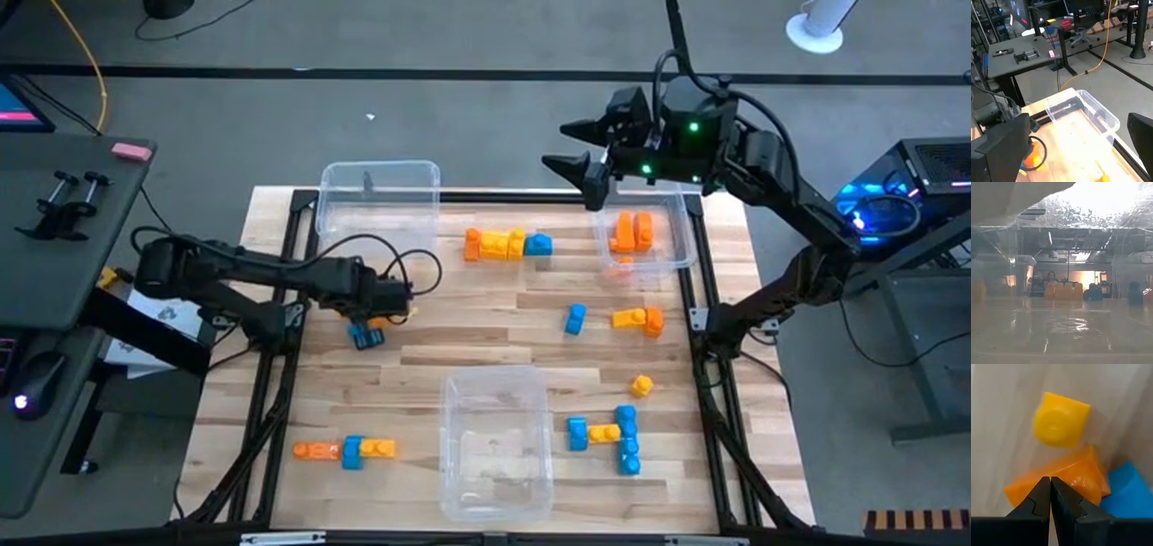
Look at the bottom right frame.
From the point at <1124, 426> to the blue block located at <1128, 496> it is six centimetres.
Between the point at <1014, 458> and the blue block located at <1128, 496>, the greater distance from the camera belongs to the point at <1014, 458>.
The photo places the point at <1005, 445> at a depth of sixteen centimetres.
